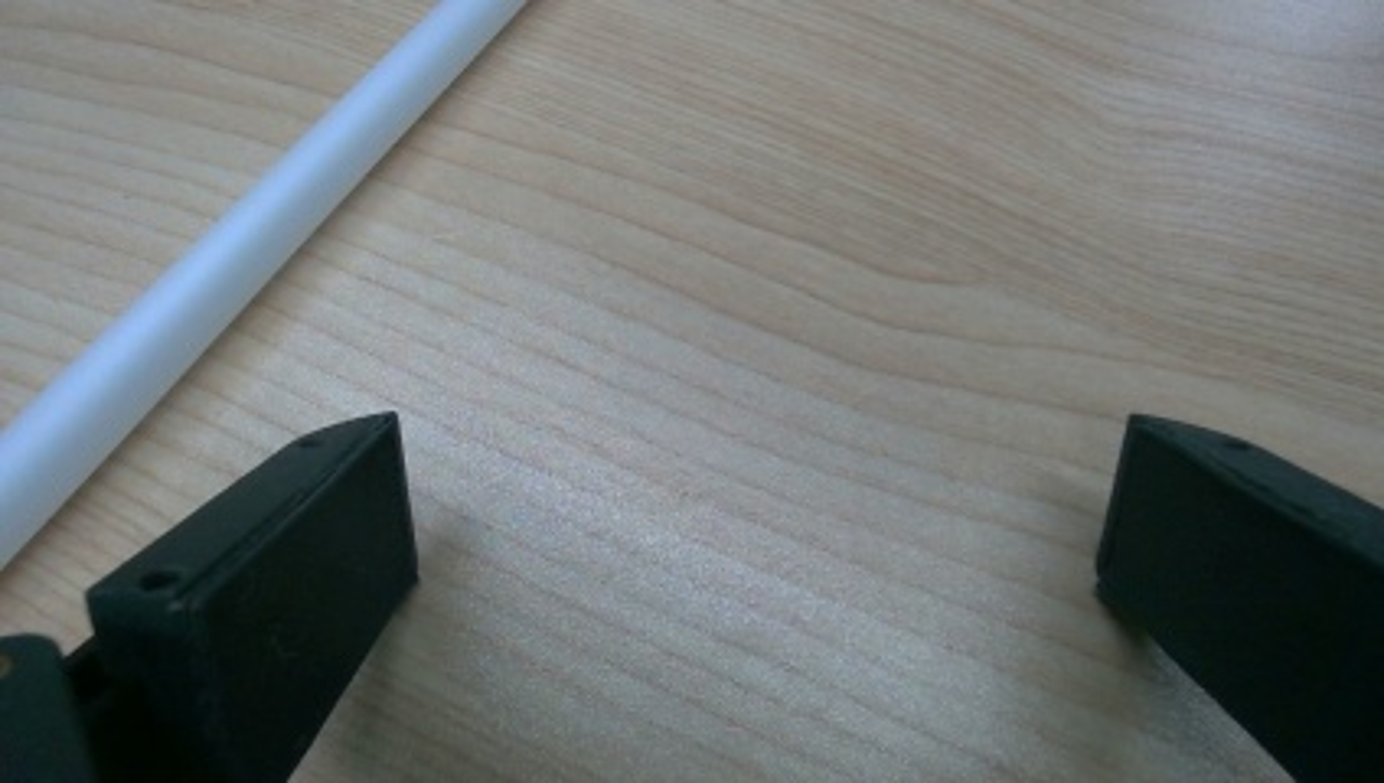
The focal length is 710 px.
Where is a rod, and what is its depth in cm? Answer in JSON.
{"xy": [63, 432], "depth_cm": 9.9}
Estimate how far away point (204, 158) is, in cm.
13.1
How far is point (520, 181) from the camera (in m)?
0.127
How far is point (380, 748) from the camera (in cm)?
8.7
